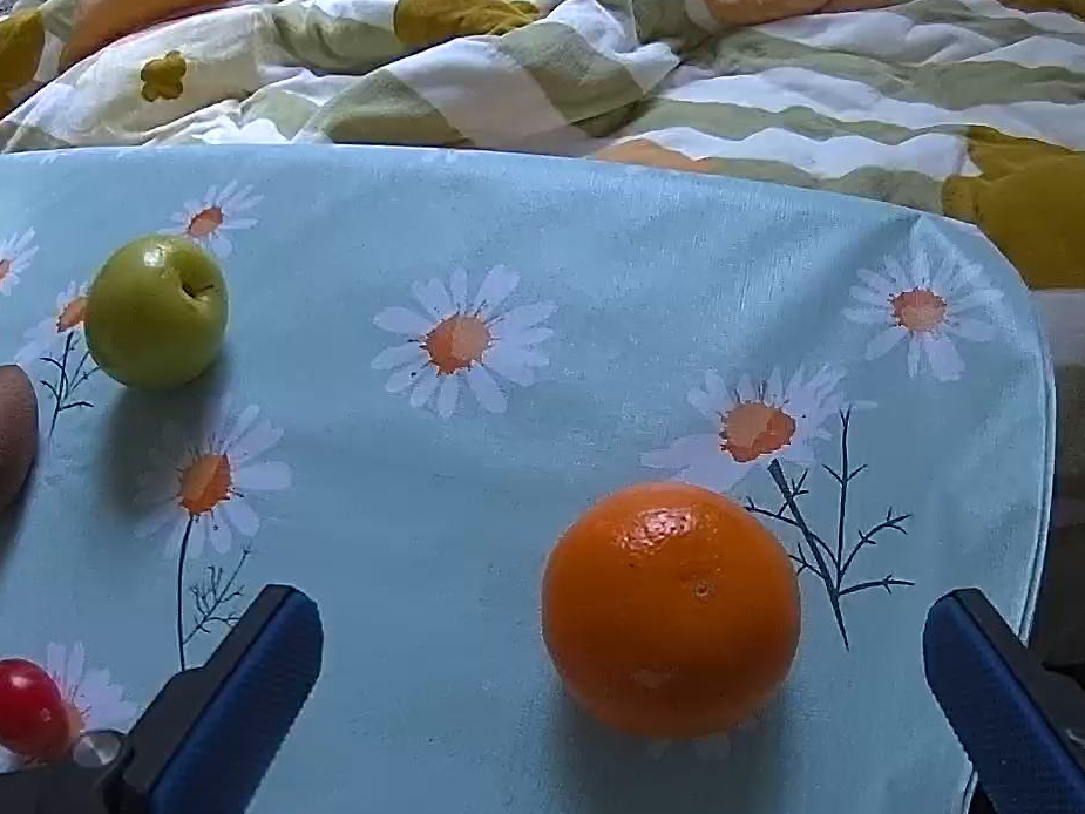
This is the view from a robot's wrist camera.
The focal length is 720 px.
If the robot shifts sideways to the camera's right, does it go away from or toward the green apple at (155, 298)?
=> Away from
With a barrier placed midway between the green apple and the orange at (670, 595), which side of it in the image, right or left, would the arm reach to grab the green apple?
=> Left
